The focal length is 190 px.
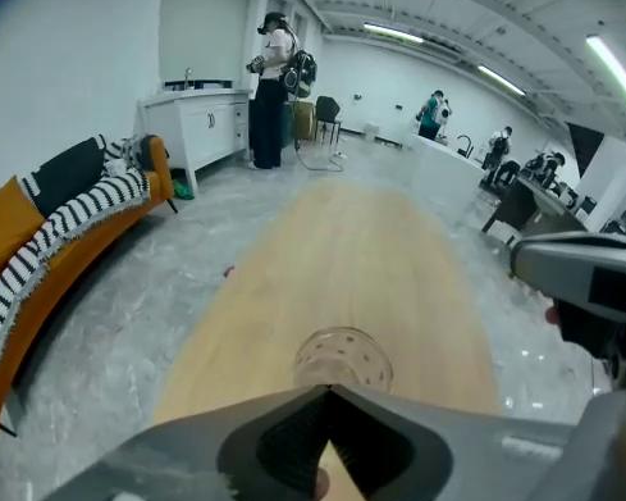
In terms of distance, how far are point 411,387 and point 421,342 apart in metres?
0.076

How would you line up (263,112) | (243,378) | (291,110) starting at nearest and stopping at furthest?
1. (243,378)
2. (263,112)
3. (291,110)

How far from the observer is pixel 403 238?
463 millimetres

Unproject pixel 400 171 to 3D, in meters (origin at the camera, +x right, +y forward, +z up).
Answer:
(1.321, 2.802, 1.270)

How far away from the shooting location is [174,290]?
783 mm

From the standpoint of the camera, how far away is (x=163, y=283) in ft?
2.625

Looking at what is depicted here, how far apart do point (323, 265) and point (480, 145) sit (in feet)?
19.786

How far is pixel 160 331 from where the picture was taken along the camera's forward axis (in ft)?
2.055

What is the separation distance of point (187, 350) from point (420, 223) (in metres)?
0.635

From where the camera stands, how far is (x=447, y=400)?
18.1 cm

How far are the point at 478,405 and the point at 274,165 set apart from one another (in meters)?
2.311

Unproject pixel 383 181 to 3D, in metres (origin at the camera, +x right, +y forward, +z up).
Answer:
(0.827, 2.221, 0.849)

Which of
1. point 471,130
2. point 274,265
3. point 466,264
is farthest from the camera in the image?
point 471,130

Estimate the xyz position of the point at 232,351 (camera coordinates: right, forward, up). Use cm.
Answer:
(-10.6, 21.8, -12.7)

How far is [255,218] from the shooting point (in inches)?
50.33

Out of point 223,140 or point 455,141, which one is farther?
point 455,141

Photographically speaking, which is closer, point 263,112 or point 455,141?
point 263,112

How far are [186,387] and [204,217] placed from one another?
1274mm

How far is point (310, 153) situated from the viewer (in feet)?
8.931

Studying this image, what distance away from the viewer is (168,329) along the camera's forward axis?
63.8 cm

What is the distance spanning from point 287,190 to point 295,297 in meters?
1.501

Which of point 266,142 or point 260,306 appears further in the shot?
point 266,142

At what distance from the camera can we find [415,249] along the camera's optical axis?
437mm
